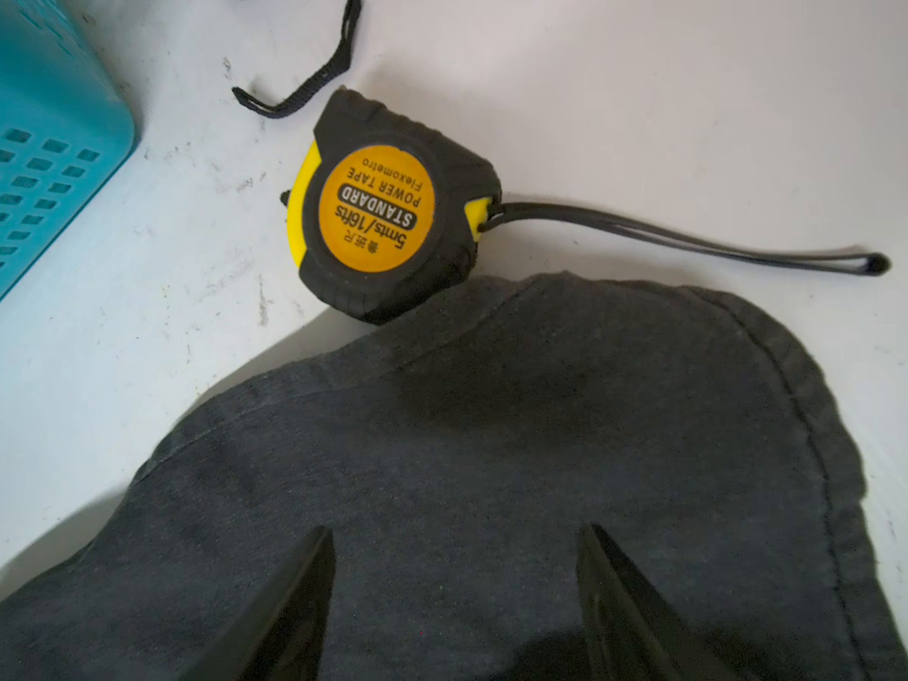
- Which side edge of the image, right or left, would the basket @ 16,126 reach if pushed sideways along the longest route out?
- right
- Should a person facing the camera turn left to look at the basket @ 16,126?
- no
